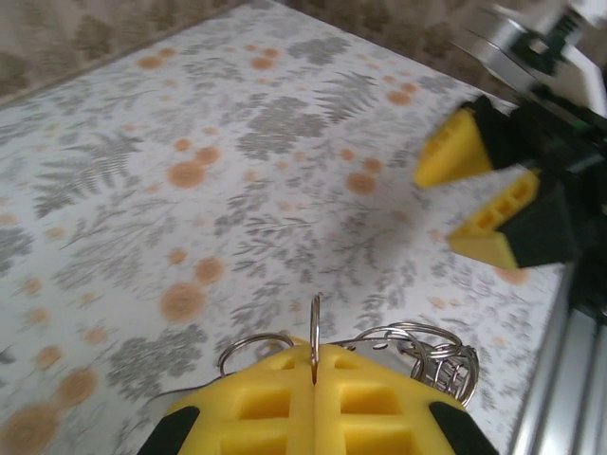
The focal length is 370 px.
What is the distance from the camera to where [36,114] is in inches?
19.61

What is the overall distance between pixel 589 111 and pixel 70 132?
1.804 ft

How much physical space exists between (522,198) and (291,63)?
535 millimetres

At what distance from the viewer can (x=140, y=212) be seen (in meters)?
0.416

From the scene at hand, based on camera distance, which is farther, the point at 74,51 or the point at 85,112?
the point at 74,51

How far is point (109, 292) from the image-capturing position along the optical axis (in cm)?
35.6

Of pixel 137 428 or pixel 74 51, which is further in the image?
pixel 74 51

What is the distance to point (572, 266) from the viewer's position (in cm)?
43.3

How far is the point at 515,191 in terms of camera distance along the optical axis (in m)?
0.206

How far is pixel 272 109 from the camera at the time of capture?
0.556 metres

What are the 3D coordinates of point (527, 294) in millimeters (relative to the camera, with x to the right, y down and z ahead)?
(243, 73, 403)

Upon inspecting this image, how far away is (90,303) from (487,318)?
39.4 cm

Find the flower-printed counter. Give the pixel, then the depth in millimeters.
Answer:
[142, 190], 437 millimeters

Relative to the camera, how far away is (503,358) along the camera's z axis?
1.168 ft

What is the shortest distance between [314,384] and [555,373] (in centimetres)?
38.6

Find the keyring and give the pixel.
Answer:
(314, 321)

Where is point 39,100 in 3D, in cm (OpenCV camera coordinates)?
(-37.8, -18.1, 51.7)

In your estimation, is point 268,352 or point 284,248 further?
point 284,248

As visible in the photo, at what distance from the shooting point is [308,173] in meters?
0.480
